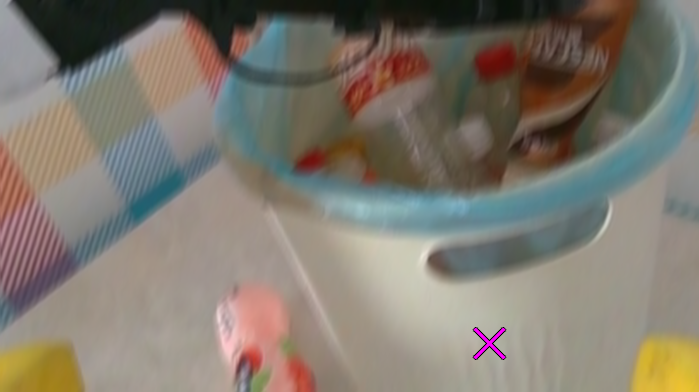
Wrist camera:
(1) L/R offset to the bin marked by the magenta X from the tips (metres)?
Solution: 0.072 right
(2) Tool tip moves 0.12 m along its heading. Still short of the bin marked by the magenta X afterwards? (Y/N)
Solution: Y
